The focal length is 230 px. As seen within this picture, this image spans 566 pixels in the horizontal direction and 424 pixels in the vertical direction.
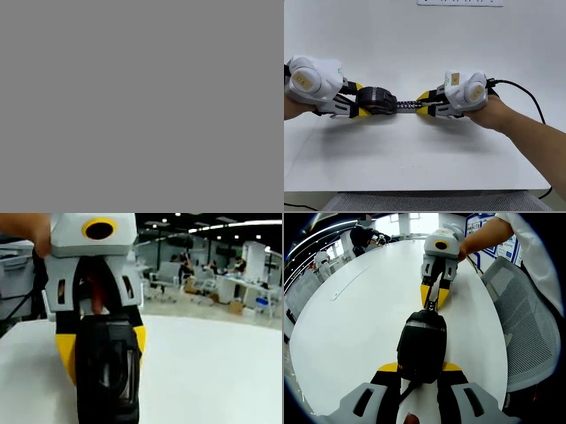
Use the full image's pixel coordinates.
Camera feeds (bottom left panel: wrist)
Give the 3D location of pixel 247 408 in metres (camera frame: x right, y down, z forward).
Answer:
(0.120, 0.090, 0.217)

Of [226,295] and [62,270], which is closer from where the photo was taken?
[62,270]

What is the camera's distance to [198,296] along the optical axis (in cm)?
505.2

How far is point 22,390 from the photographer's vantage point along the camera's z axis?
0.729 ft

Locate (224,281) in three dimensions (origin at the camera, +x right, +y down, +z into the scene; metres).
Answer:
(1.806, -0.900, 4.723)

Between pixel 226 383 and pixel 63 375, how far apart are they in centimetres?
20.8

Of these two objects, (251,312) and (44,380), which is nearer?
(44,380)

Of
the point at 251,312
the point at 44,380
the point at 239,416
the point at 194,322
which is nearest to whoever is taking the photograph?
the point at 239,416

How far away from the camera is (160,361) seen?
0.316 metres

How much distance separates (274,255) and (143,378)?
247.80 inches

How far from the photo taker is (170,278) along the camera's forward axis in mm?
5386

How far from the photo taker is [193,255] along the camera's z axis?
19.563 feet

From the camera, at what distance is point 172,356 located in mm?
337

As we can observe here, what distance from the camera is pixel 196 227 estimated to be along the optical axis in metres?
5.821

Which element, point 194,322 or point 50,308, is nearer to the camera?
point 50,308

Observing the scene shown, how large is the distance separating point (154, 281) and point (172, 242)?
1.523 meters

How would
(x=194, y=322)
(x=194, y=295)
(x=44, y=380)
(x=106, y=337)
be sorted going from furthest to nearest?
(x=194, y=295) > (x=194, y=322) > (x=44, y=380) > (x=106, y=337)

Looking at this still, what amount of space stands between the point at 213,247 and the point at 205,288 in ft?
5.411

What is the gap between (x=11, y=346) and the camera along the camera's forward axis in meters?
0.351

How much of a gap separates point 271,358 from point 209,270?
17.599 feet

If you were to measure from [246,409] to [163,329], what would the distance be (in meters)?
0.271

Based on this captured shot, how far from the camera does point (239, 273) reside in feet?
17.064

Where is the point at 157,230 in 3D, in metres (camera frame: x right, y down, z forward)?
(0.478, -2.442, 5.855)
